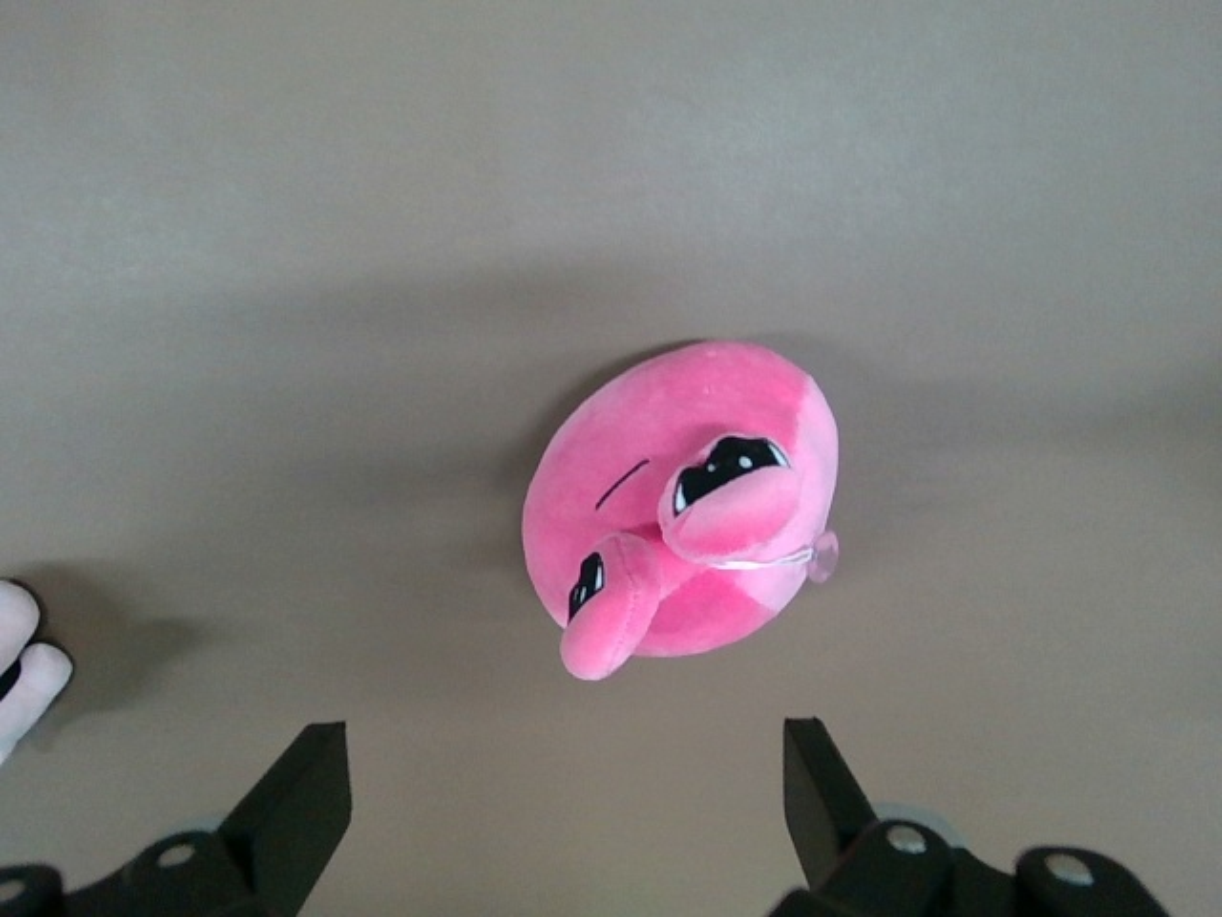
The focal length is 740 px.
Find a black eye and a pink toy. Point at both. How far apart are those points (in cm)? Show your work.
Black eye: at (592, 577), depth: about 30.9 cm
Pink toy: at (680, 491), depth: about 29.8 cm
Offset in the image plane: about 5.1 cm
Depth offset = 30.9 - 29.8 = 1.1 cm
Straight-line distance = sqrt(offset in the image plane^2 + depth offset^2) = sqrt(5.1^2 + 1.1^2) = 5.2 cm
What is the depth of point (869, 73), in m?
0.396
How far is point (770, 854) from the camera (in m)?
0.563
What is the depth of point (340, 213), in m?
0.434
